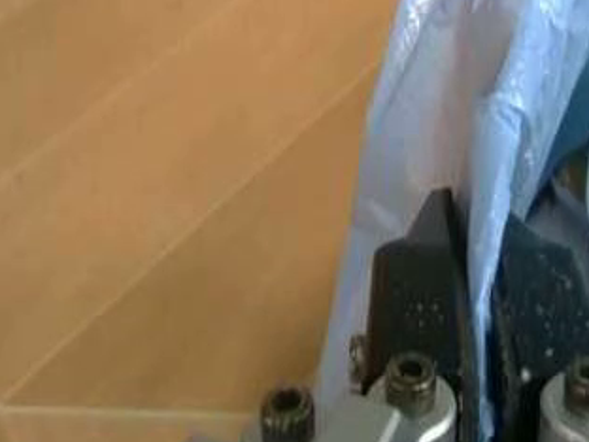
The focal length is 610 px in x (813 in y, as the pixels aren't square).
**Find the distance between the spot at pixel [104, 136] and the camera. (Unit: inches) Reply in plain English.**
Relative to the camera, the spot at pixel [104, 136] sits at a depth of 22.7 in.

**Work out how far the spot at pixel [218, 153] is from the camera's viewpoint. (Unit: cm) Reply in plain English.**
The range from the camera to the spot at pixel [218, 153] is 55.3 cm.

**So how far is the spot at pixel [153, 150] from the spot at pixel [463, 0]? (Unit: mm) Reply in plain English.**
The spot at pixel [153, 150] and the spot at pixel [463, 0] are 452 mm apart.

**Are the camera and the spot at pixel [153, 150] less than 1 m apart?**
yes

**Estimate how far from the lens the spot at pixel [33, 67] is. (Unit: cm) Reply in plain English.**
Measured from the camera, the spot at pixel [33, 67] is 62.1 cm away.

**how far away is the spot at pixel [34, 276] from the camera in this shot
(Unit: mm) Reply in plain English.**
The camera is separated from the spot at pixel [34, 276] by 527 mm.

